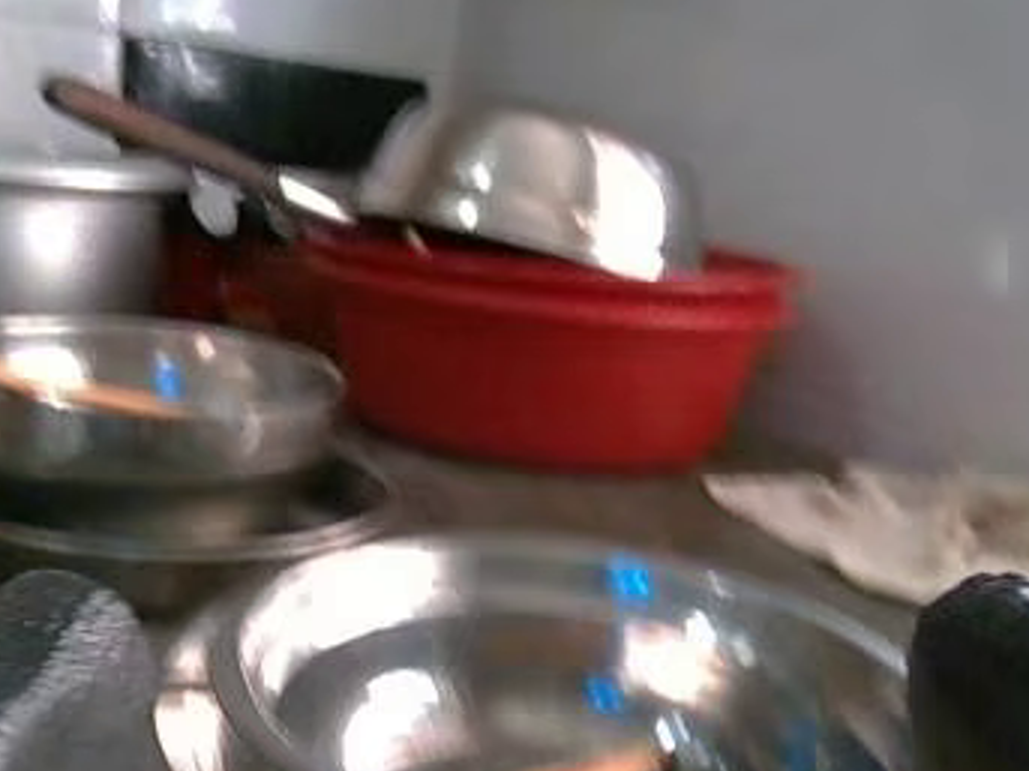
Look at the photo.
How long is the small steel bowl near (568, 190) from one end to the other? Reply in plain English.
In the real world, the longest dimension of the small steel bowl near (568, 190) is about 179 millimetres.

